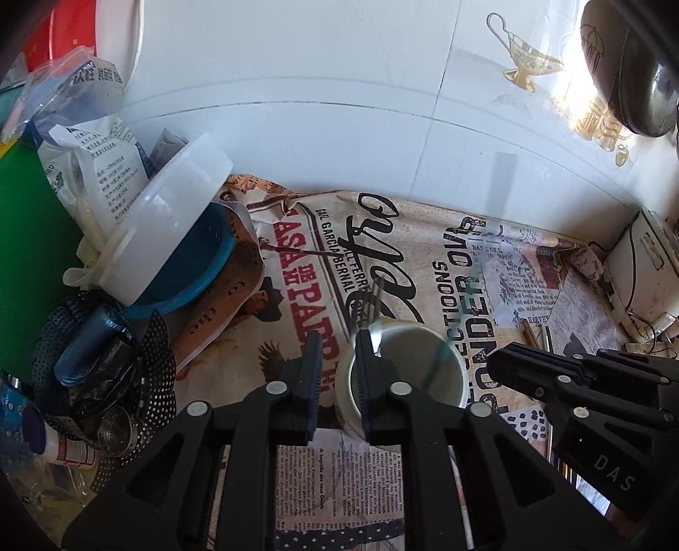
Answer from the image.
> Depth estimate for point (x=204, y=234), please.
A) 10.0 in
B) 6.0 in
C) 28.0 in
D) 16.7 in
A
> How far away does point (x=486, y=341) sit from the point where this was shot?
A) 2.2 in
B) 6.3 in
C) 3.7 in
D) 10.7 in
D
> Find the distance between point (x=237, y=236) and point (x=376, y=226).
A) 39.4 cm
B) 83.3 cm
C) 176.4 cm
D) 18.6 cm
D
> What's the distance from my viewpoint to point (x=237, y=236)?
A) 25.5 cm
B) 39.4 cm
A
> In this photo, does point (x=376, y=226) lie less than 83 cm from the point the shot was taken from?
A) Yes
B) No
A
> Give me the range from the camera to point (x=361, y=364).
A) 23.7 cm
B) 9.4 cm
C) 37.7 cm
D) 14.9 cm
B
